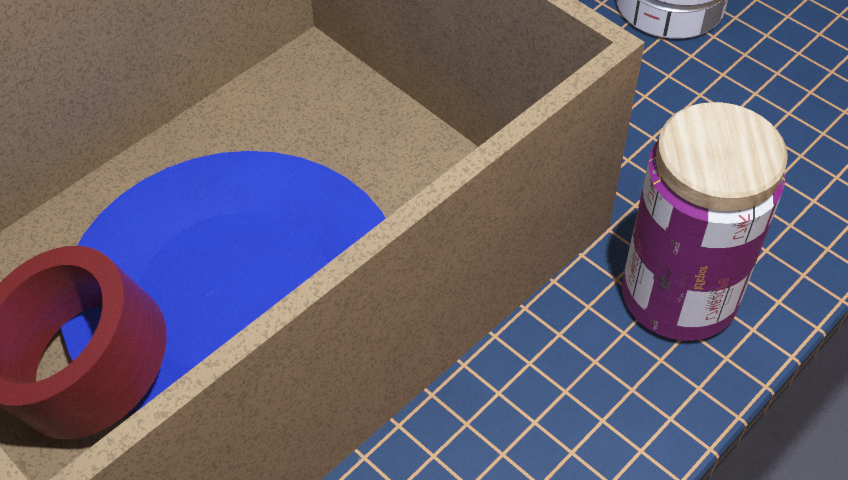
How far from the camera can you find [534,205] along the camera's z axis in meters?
0.65

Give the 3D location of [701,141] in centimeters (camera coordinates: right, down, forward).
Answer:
(15.1, -5.4, 61.6)

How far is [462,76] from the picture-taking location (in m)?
0.77

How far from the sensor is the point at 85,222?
0.77 meters

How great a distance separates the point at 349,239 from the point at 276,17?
0.661 ft

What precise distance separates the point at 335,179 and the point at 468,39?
131mm

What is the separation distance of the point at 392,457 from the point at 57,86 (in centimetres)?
31.9

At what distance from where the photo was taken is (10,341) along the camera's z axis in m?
0.67

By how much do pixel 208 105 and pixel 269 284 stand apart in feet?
0.57

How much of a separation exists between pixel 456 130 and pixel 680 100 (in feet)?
0.55

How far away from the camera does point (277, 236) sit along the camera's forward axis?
756mm

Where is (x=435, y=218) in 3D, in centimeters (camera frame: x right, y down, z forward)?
(0.6, -1.1, 56.9)

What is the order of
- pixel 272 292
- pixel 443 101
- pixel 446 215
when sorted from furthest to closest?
pixel 443 101 > pixel 272 292 > pixel 446 215

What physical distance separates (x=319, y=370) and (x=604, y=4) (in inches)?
17.83

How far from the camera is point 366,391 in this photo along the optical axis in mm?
632

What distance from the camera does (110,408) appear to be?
25.25 inches

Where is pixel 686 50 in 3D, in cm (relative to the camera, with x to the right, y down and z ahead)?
(20.0, -14.4, 86.4)

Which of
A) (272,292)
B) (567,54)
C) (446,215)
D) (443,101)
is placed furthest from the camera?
(443,101)

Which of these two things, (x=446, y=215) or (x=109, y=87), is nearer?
(x=446, y=215)

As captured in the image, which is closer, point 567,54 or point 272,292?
point 567,54

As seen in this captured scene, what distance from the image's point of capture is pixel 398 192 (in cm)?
78.2

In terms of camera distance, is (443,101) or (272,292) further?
(443,101)

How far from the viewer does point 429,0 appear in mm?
741
